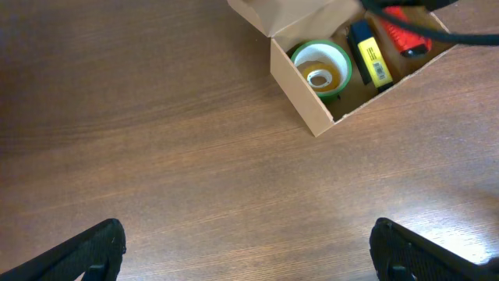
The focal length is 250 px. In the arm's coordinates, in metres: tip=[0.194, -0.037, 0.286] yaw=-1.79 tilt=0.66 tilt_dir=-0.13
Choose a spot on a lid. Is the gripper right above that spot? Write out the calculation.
Lid: at (270, 15)
Spot straight below the gripper: (262, 201)
Offset right in the picture ≈ 0.012 m
Offset up in the picture ≈ 0.248 m
Picture right, in the arm's axes = (cos(yaw), sin(yaw)) = (cos(-1.79), sin(-1.79)) = (-0.217, -0.976)
Picture up, in the arm's axes = (-sin(yaw), cos(yaw)) = (0.976, -0.217)
Move = offset right · picture right + offset up · picture up = 0.012 · (-0.217, -0.976) + 0.248 · (0.976, -0.217) = (0.239, -0.066) m
Goal = tip + move = (0.194, -0.037) + (0.239, -0.066) = (0.433, -0.103) m
Length of the move = √(0.239² + (-0.066)²) = 0.248 m
Lined up (within 0.02 m)? 0.248 ≥ 0.02, so no
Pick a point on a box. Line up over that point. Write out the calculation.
Box: at (295, 22)
Spot straight below the gripper: (262, 201)
Offset right in the picture ≈ 0.044 m
Offset up in the picture ≈ 0.233 m
Picture right, in the arm's axes = (cos(yaw), sin(yaw)) = (cos(-1.79), sin(-1.79)) = (-0.217, -0.976)
Picture up, in the arm's axes = (-sin(yaw), cos(yaw)) = (0.976, -0.217)
Move = offset right · picture right + offset up · picture up = 0.044 · (-0.217, -0.976) + 0.233 · (0.976, -0.217) = (0.218, -0.094) m
Goal = tip + move = (0.194, -0.037) + (0.218, -0.094) = (0.412, -0.131) m
Length of the move = √(0.218² + (-0.094)²) = 0.237 m
Lined up before moving (within 0.02 m)? 0.237 ≥ 0.02, so no
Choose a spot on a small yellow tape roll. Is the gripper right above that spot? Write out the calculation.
Small yellow tape roll: at (323, 70)
Spot straight below the gripper: (262, 201)
Offset right in the picture ≈ 0.098 m
Offset up in the picture ≈ 0.206 m
Picture right, in the arm's axes = (cos(yaw), sin(yaw)) = (cos(-1.79), sin(-1.79)) = (-0.217, -0.976)
Picture up, in the arm's axes = (-sin(yaw), cos(yaw)) = (0.976, -0.217)
Move = offset right · picture right + offset up · picture up = 0.098 · (-0.217, -0.976) + 0.206 · (0.976, -0.217) = (0.180, -0.140) m
Goal = tip + move = (0.194, -0.037) + (0.180, -0.140) = (0.374, -0.177) m
Length of the move = √(0.180² + (-0.140)²) = 0.228 m
Lined up (within 0.02 m)? 0.228 ≥ 0.02, so no
